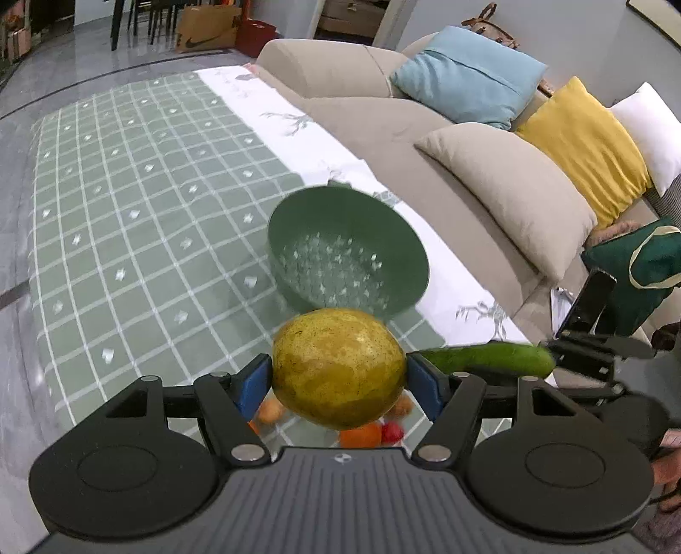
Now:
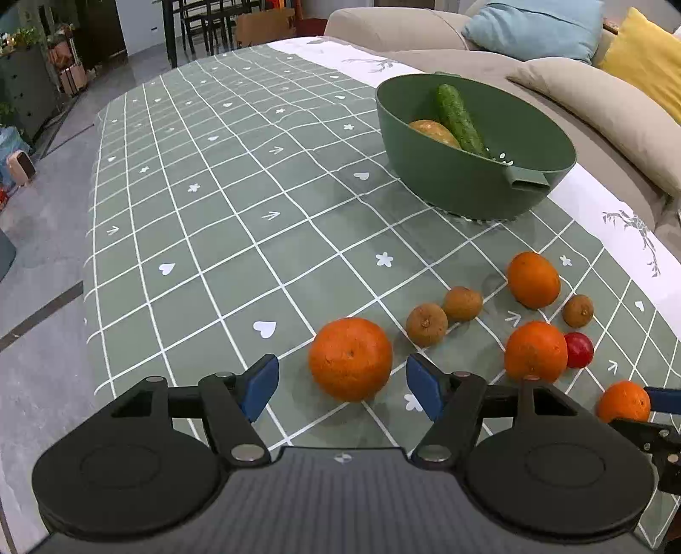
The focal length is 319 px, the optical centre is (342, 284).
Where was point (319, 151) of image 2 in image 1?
[220, 248]
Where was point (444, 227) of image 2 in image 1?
hidden
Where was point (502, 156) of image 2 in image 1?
[374, 258]
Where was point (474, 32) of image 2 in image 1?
[402, 79]
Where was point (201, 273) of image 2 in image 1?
[134, 363]
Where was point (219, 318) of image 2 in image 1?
hidden
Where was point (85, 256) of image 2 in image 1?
[38, 329]
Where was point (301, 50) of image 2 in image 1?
[228, 90]
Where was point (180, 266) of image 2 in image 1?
[118, 354]
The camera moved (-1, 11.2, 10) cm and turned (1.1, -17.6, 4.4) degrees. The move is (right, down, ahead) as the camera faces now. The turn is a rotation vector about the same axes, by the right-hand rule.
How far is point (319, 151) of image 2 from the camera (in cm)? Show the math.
Same point in image 1: (220, 248)
Lens distortion: too large to triangulate
Depth ≈ 32.2 cm
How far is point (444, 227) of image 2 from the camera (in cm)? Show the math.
Same point in image 1: hidden, so can't triangulate
Depth ≈ 25.7 cm
